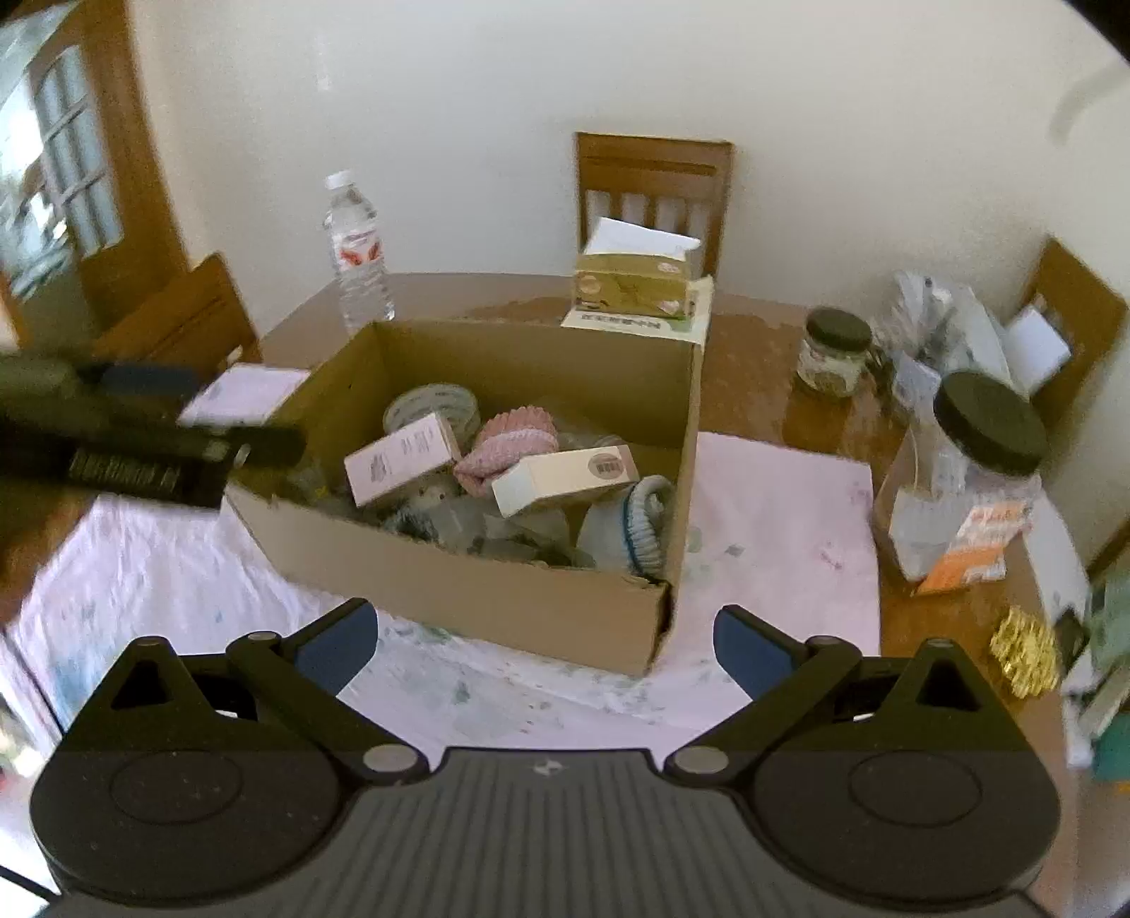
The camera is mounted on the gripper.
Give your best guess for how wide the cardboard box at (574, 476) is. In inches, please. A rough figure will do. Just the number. 1
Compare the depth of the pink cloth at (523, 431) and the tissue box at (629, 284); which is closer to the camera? pink cloth
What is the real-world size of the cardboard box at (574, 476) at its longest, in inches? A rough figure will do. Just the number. 3
